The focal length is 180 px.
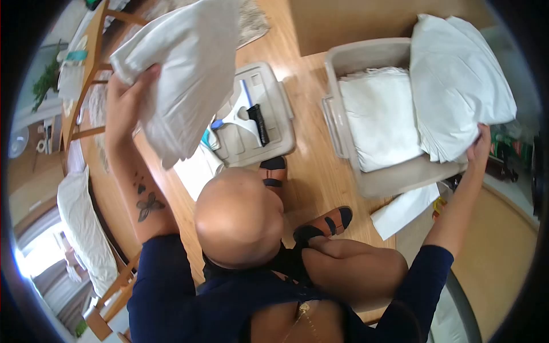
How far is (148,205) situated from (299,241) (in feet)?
1.597

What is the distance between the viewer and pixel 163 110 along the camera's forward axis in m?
0.201

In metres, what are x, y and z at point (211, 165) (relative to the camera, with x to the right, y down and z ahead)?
(-0.216, -0.036, 0.565)

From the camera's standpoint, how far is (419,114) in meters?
0.317

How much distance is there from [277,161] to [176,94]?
41.9 cm

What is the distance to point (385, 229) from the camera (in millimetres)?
566

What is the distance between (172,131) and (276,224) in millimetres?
225

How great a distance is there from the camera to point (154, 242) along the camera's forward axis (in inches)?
9.45

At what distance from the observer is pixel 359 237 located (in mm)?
639

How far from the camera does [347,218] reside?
23.17 inches

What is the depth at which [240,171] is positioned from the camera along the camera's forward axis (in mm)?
243

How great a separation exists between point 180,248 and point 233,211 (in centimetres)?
17.5

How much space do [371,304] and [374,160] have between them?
333 millimetres

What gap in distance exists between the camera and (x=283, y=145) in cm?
54.5

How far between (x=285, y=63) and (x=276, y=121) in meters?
0.206

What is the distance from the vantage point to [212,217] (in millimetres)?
207

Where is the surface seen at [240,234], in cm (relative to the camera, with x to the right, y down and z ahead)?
(-4.4, 7.3, 20.6)

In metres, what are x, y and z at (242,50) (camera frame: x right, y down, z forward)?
(-0.118, -0.437, 0.489)
